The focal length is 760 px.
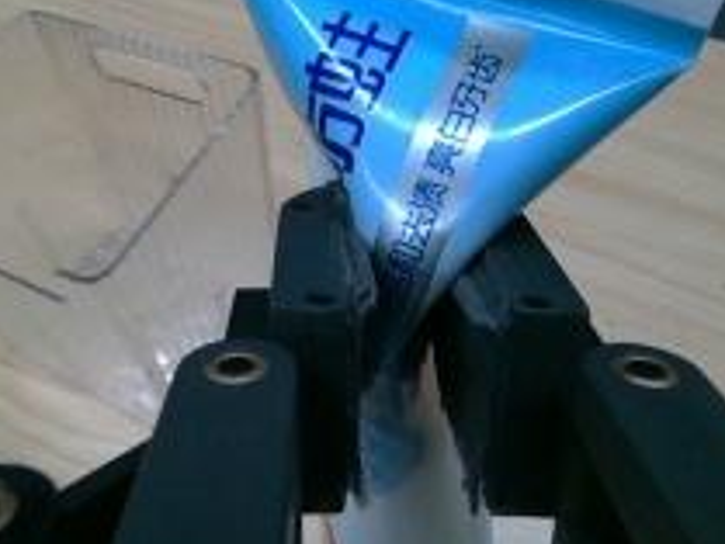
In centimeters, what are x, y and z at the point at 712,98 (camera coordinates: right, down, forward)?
(17.9, -8.9, 38.8)

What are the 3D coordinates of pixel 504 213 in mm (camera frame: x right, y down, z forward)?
(16, -7, 87)

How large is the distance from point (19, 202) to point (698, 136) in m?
0.32

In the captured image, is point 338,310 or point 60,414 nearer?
point 338,310

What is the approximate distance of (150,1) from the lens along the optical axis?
0.49 m

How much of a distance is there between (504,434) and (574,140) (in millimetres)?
33

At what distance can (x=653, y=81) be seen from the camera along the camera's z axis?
8.2 centimetres

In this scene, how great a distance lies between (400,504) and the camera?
107 millimetres

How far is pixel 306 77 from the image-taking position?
9.3 centimetres

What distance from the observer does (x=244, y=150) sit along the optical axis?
0.807 feet

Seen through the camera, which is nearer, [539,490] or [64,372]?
[539,490]

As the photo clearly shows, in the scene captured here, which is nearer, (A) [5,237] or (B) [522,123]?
(B) [522,123]

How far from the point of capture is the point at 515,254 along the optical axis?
87 millimetres

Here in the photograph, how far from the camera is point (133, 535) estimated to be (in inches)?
2.08

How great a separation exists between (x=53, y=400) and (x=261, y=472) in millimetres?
273

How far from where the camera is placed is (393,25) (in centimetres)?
8.9

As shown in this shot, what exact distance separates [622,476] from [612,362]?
0.043 ft
